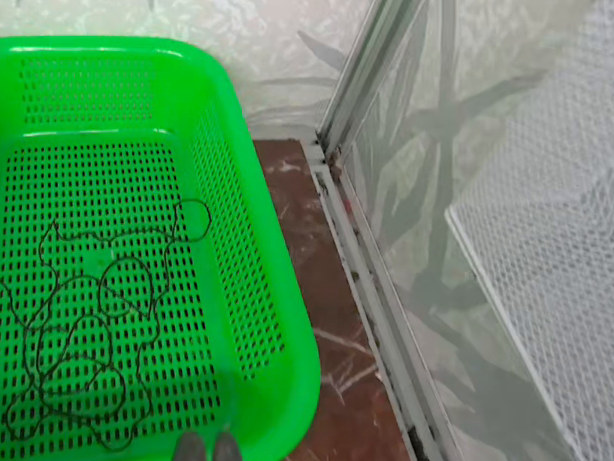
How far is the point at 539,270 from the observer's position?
0.947 ft

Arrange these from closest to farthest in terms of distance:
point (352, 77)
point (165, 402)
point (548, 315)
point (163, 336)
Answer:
1. point (548, 315)
2. point (165, 402)
3. point (163, 336)
4. point (352, 77)

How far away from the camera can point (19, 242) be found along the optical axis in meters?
0.418

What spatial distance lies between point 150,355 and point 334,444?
156 millimetres

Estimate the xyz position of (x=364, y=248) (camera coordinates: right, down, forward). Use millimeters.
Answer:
(57, 16, 605)

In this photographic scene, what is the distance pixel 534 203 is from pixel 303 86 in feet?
1.170

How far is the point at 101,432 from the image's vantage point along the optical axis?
36.4 cm

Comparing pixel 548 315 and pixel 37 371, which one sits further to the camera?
pixel 37 371

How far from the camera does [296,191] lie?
55.6cm

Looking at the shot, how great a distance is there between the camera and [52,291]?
1.309 feet

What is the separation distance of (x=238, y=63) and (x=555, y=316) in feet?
1.268

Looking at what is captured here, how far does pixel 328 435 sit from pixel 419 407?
0.104 meters

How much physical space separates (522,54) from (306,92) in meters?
0.250

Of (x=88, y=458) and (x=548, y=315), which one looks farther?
(x=88, y=458)

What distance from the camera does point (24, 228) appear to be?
42.2cm

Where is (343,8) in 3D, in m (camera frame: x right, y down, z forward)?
(0.035, -0.218, 0.529)

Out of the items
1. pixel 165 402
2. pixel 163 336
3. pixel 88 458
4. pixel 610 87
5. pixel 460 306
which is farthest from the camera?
pixel 460 306

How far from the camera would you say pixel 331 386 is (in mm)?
452

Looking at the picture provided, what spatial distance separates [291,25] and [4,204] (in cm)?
33.5

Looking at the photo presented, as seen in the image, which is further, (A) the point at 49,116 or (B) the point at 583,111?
(A) the point at 49,116

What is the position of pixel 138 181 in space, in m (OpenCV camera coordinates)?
(-0.173, -0.046, 0.492)

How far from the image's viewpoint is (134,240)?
0.454 metres

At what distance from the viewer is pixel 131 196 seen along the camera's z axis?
0.476m
